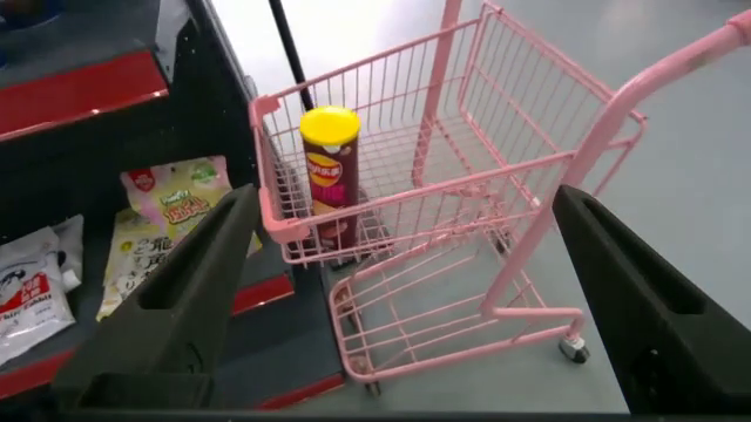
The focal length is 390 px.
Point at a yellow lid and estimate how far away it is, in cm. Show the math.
Pixel: (330, 123)
Edges: (300, 126), (359, 126)
Span in pixels = 359 - 300 = 59 px
Real span ≈ 6.7 cm
Depth = focal length * real span / span in pixels = 390 * 6.7 / 59 = 44.3 cm
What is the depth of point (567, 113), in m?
1.652
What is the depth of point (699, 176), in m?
1.387
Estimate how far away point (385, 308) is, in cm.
112.2
